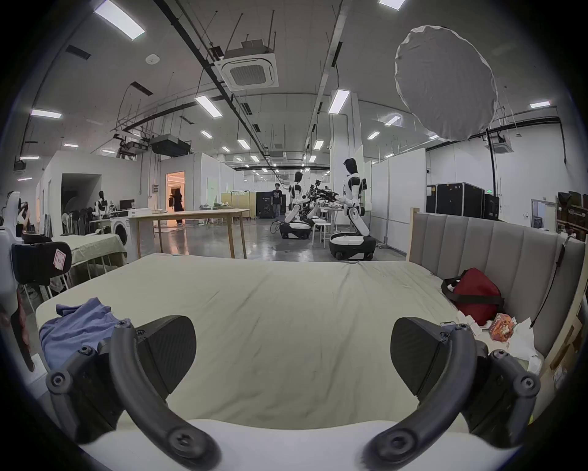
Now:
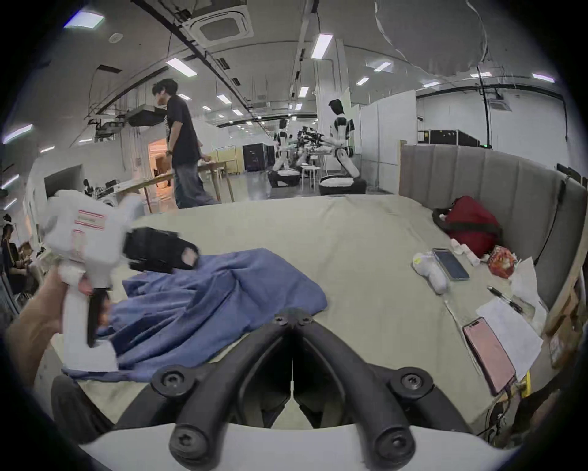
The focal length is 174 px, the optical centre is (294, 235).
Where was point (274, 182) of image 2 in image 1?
[285, 234]
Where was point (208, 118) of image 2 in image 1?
[226, 159]
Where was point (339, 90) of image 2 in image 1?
[352, 145]
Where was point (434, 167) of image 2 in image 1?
[445, 238]
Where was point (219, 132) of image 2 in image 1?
[235, 175]
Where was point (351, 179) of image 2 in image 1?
[361, 238]
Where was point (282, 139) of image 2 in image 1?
[296, 192]
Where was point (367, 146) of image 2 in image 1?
[377, 202]
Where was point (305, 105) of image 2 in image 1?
[319, 157]
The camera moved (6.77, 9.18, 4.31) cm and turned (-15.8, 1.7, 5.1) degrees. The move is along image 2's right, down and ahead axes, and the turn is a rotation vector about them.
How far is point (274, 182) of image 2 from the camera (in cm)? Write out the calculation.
In image 1: (285, 234)
Lens distortion: small
With the camera's turn undone = (285, 234) rotated by (15.8, -1.7, -5.1) degrees = (277, 186)
Shift in y = 186 - 182 = 4 px, too small to triangulate
Estimated depth ≈ 371.6 cm
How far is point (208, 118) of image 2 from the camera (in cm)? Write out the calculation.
In image 1: (226, 159)
Lens distortion: too large to triangulate
Estimated depth ≈ 605.2 cm
